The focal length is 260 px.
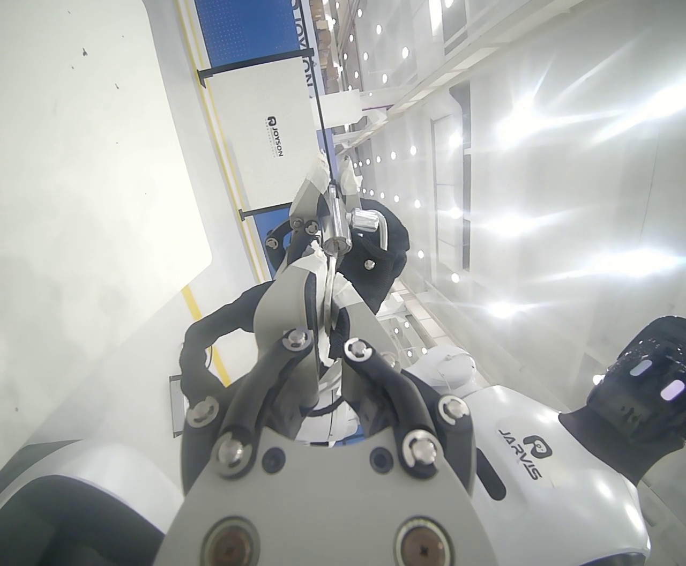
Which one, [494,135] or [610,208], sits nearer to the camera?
[610,208]

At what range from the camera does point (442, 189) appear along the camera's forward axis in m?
5.109

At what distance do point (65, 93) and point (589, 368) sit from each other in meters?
5.001

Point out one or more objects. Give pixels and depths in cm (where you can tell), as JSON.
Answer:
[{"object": "key", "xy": [327, 303], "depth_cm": 12.7}, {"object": "lock", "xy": [337, 226]}, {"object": "keyhole", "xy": [335, 247]}]

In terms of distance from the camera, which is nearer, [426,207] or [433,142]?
[433,142]

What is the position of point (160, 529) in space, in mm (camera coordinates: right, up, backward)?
(-426, -608, -574)

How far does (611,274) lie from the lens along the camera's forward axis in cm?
277.4

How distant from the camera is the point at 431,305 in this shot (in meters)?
6.173

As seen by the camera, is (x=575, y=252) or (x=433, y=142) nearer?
(x=575, y=252)

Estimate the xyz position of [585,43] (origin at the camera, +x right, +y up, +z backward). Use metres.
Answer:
(2.745, 2.600, -2.361)

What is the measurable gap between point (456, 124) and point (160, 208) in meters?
5.358

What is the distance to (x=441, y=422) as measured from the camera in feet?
0.227

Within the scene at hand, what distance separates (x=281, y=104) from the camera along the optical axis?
247.6 centimetres

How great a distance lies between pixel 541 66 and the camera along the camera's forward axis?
289.5 centimetres

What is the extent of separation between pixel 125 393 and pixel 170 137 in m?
0.974

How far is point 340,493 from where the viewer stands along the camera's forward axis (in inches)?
2.07

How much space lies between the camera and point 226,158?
8.748ft

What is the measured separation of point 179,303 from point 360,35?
6.806m
